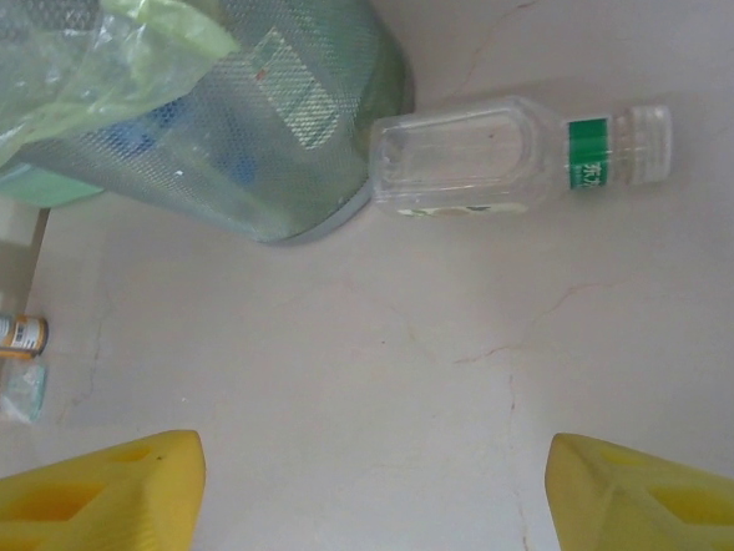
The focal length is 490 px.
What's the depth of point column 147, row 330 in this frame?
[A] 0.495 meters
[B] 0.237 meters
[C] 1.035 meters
A
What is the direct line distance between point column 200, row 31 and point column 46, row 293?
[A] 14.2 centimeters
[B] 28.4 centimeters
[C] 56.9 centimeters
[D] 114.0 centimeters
C
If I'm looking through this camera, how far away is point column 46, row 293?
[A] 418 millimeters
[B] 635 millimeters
B
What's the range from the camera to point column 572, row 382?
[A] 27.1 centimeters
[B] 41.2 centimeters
A
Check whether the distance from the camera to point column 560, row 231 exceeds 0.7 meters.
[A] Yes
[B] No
B
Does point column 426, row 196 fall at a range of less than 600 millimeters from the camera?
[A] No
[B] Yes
B
